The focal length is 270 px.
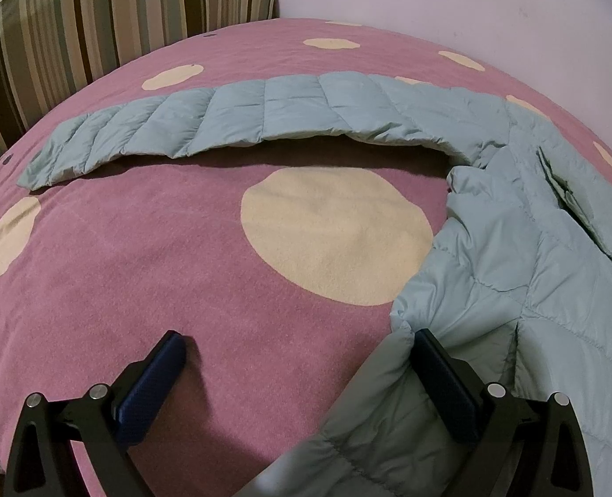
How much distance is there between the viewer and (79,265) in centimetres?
11.6

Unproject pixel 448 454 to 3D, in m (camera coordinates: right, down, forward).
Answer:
(0.055, 0.077, 0.070)

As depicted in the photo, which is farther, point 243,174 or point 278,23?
point 278,23

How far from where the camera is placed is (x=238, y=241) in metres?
0.131

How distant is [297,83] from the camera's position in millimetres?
222

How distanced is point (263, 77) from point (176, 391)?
1.045 ft

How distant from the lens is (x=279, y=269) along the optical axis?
0.122 meters

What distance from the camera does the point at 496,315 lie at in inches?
3.64

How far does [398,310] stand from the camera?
4.16 inches

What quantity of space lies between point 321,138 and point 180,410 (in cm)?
18.3

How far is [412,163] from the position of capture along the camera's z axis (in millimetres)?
172

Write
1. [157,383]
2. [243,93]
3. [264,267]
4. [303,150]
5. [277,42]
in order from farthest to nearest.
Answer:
1. [277,42]
2. [243,93]
3. [303,150]
4. [264,267]
5. [157,383]

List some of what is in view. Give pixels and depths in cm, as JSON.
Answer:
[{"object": "puffy grey-blue jacket", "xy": [519, 282], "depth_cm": 9.9}]

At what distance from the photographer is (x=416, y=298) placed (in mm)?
105

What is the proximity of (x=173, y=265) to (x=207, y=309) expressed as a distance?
0.102ft

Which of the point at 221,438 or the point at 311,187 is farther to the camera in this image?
the point at 311,187

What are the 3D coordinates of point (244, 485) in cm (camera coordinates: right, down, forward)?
(-2.1, 8.4, 6.8)

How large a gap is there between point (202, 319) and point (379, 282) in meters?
0.079
